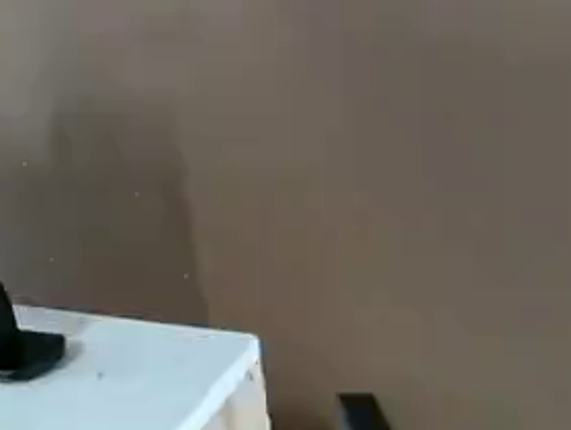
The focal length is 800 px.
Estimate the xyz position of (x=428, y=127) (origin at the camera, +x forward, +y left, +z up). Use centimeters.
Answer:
(34.7, -6.0, 3.8)

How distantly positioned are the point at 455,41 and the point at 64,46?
0.20 meters

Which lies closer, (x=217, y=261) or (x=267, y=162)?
(x=267, y=162)

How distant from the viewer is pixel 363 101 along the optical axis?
13.92 inches

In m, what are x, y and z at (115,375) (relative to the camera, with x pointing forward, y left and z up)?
(0.271, 0.058, -0.054)

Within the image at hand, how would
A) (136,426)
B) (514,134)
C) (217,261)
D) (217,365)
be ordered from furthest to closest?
(217,261)
(514,134)
(217,365)
(136,426)

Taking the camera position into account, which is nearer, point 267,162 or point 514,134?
point 514,134

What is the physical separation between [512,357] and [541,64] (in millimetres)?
134

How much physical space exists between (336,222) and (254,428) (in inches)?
4.98

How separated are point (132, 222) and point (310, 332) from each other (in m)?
0.11

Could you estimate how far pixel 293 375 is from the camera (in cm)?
43.1

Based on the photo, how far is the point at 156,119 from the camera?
1.315ft

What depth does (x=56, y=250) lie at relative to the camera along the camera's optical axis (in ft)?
1.53

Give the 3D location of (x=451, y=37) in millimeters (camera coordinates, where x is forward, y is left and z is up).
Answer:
(327, -66, 72)

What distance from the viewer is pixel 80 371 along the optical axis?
273mm

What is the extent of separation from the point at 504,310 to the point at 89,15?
0.24 meters

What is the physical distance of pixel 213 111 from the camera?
38.6 cm

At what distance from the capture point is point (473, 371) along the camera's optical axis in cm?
38.7

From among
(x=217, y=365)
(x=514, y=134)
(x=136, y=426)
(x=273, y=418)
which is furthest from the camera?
(x=273, y=418)

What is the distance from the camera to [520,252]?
1.163ft

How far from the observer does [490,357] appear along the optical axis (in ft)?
1.25

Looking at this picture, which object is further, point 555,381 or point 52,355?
point 555,381

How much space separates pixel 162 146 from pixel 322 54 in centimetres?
10.3
